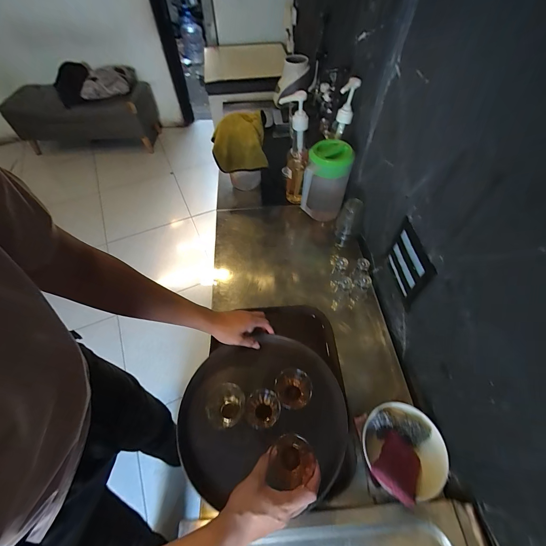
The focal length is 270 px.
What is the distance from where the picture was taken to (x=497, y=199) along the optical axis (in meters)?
0.366

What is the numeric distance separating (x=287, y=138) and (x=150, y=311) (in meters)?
1.047

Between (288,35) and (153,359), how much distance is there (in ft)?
6.898

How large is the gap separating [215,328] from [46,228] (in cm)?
33.7

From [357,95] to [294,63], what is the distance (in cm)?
73.4

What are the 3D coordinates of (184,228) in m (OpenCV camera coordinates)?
(-0.640, -0.326, 1.981)

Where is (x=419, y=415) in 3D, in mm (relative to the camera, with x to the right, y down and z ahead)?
(287, 279, 535)

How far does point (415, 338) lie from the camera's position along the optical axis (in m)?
0.583

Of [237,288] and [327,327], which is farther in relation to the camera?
[237,288]

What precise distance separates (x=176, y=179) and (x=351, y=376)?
2.123 meters

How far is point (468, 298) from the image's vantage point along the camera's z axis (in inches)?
16.72

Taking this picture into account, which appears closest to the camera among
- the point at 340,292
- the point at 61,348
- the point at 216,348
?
the point at 61,348

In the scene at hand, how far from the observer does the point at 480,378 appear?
1.350 ft

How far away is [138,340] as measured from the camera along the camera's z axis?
141.6 centimetres

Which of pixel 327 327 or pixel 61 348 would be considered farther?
pixel 327 327

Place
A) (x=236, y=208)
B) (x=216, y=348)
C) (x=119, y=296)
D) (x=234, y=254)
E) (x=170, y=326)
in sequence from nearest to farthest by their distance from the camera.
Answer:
(x=119, y=296) < (x=216, y=348) < (x=234, y=254) < (x=236, y=208) < (x=170, y=326)

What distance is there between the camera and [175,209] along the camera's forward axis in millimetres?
2066

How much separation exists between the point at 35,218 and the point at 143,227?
6.352 feet

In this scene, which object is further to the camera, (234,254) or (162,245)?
(162,245)

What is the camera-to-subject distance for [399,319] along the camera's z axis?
64.1 cm

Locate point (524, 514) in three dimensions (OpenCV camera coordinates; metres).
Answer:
(0.330, 0.317, 0.357)

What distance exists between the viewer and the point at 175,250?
6.614ft

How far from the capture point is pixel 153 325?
1455 millimetres
